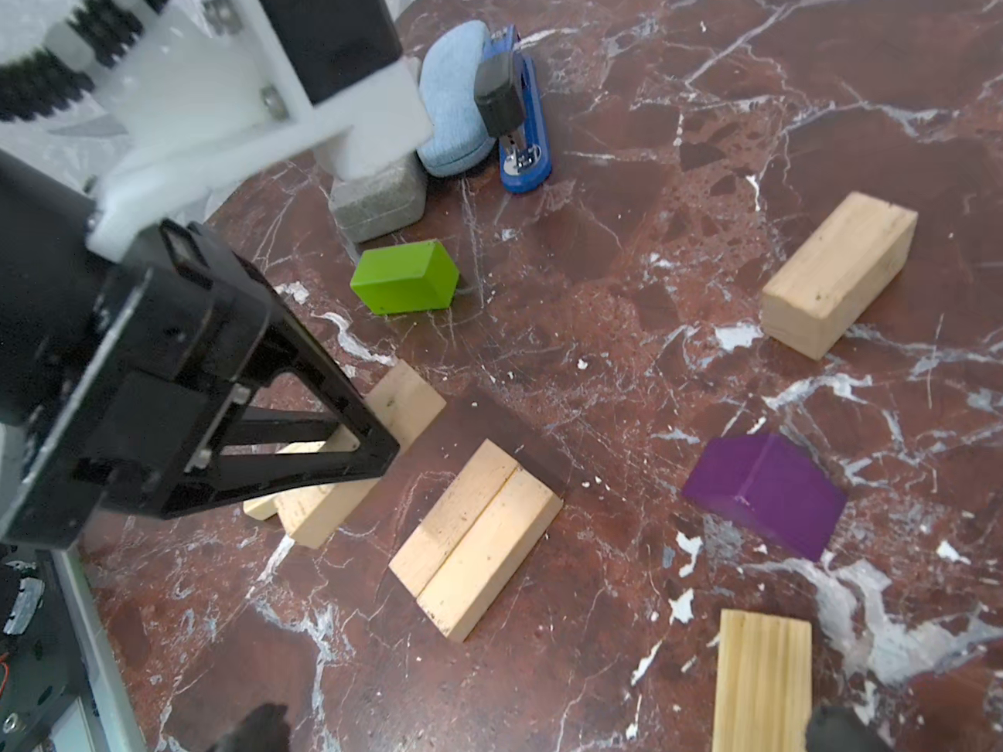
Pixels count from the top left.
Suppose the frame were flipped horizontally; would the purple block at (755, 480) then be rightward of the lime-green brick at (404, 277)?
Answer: no
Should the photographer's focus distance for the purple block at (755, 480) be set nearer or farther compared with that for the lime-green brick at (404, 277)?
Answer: nearer
